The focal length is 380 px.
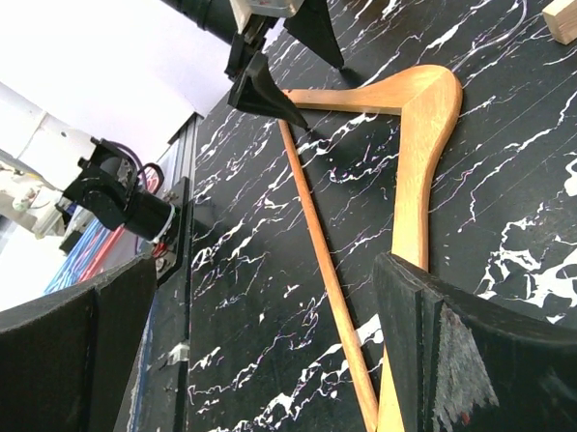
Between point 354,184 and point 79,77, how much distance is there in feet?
2.059

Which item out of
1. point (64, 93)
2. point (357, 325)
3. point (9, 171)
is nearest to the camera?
point (357, 325)

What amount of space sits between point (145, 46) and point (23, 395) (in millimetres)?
721

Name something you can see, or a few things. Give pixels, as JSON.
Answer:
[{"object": "hanger", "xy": [420, 155]}]

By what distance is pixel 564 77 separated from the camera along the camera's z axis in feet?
0.717

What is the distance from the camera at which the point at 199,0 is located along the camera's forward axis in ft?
1.056

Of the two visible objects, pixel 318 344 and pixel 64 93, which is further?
pixel 64 93

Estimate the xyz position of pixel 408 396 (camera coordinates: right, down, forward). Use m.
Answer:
(0.036, 0.054, 0.112)

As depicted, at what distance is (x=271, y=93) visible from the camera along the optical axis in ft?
1.122

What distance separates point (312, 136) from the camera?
0.393 metres

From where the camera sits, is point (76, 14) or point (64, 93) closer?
point (76, 14)

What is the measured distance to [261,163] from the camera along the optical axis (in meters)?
0.445

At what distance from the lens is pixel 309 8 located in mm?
356

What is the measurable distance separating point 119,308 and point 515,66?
27.3cm

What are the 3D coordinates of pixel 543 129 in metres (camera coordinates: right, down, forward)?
(0.143, -0.049, 0.212)

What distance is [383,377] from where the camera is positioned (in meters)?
0.192

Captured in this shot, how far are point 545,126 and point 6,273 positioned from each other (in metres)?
2.728

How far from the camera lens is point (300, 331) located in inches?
10.57
